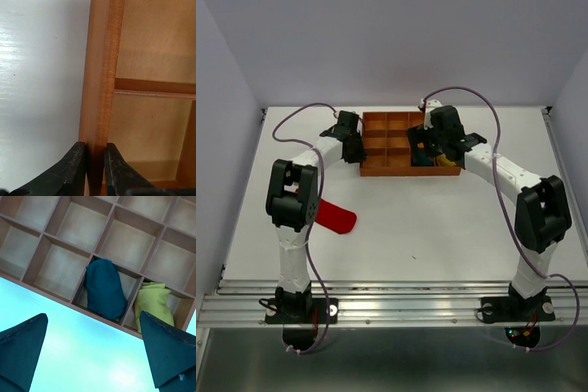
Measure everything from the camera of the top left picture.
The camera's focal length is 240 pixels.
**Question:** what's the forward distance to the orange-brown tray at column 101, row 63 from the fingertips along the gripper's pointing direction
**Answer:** 12 millimetres

